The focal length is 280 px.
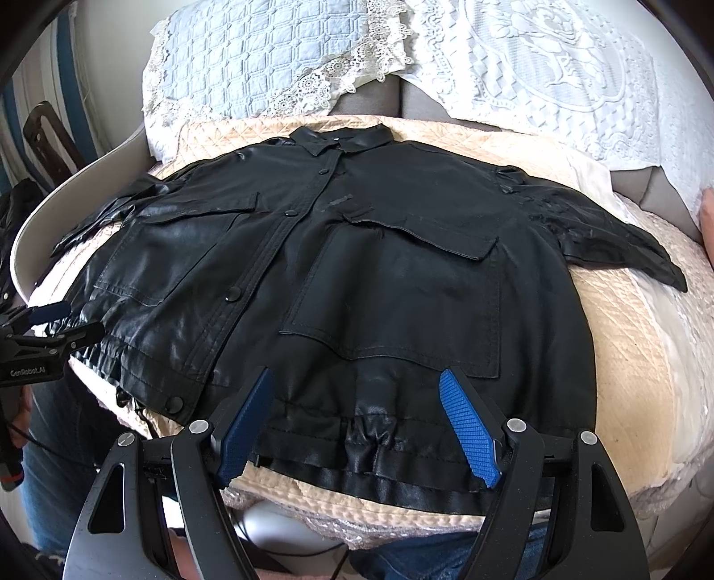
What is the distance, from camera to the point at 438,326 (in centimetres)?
19.3

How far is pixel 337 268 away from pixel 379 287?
0.130 ft

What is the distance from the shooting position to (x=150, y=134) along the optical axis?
20.16 inches

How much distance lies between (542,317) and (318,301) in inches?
6.90

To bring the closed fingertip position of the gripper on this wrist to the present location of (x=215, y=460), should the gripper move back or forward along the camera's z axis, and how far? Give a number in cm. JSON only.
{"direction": "back", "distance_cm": 7.0}

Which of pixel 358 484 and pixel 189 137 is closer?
pixel 358 484

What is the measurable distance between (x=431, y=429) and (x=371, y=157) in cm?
39.6

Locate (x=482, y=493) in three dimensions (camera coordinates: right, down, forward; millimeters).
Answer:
(73, 111, 115)

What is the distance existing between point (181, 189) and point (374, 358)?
1.393 ft

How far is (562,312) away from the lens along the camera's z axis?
0.157 m

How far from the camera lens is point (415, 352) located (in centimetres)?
18.2

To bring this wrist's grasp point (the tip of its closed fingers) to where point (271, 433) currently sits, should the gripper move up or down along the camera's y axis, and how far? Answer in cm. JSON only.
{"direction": "down", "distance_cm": 4.6}

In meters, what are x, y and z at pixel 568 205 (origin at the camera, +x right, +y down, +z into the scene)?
(0.286, -0.125, 0.269)

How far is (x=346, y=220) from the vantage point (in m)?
0.284

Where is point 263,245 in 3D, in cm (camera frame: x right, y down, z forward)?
(-8.7, -5.1, 24.9)

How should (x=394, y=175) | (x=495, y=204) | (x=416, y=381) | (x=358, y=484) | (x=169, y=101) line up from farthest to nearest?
(x=169, y=101), (x=394, y=175), (x=495, y=204), (x=416, y=381), (x=358, y=484)

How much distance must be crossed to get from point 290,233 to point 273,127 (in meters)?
0.379

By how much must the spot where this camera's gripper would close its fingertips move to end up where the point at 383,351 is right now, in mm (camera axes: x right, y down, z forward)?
(19, 0, 56)

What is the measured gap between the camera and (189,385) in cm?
16.0

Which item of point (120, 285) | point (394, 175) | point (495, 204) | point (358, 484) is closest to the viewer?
point (358, 484)

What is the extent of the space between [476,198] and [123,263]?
0.434 meters

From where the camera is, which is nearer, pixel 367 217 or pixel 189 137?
pixel 367 217

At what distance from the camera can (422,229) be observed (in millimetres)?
260

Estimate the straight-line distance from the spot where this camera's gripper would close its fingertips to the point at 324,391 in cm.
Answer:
5.0

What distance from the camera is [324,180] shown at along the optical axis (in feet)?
1.159

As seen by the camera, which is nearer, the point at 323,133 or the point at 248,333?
the point at 248,333

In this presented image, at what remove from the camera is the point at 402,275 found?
229 millimetres
